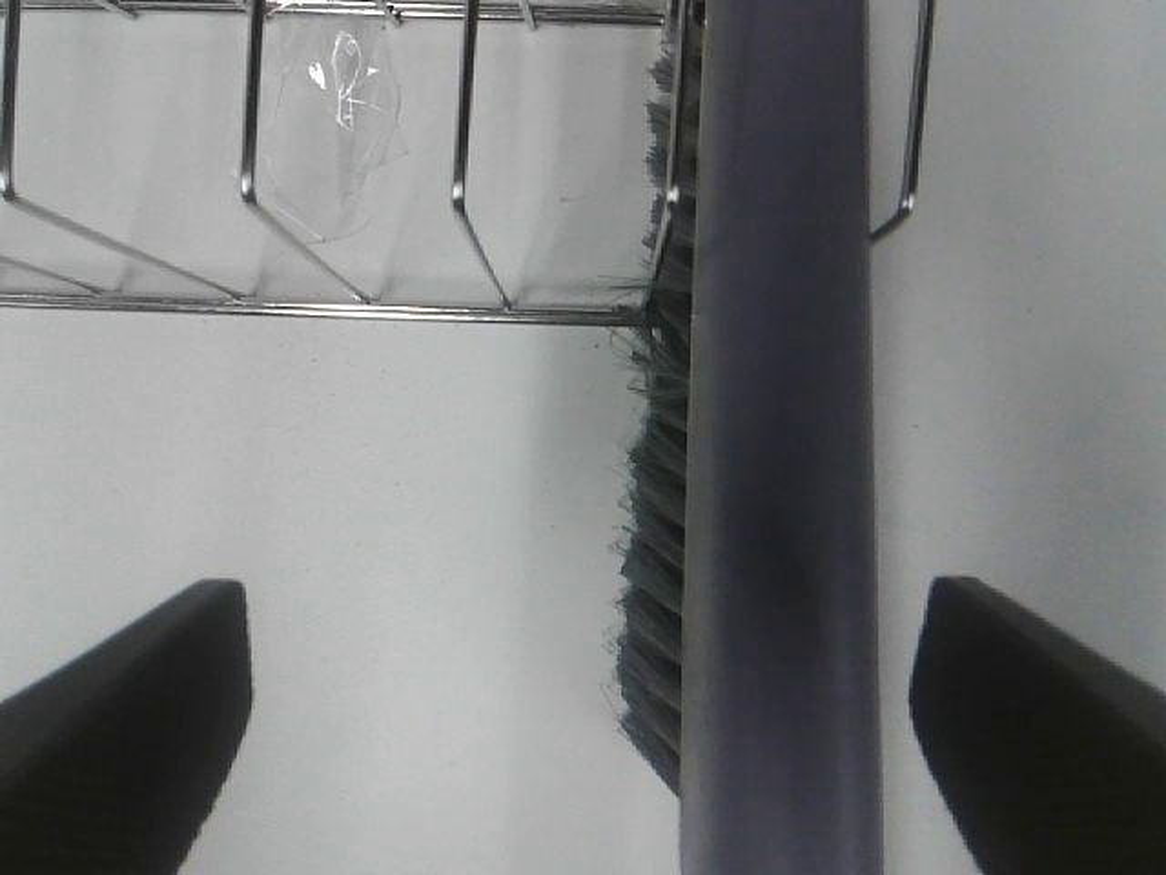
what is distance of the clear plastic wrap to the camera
Approx. 10.3 inches
